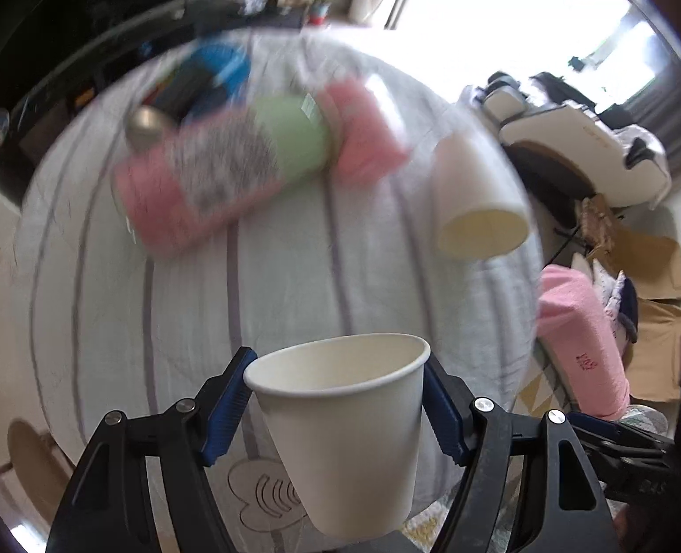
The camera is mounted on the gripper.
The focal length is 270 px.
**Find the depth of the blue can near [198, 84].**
14.1cm

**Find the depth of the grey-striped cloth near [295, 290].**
16.7cm

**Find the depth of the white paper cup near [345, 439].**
7.1cm

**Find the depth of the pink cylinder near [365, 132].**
16.0cm

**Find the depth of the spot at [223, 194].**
13.0cm

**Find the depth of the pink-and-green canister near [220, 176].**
12.3cm

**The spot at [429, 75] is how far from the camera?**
153.4cm

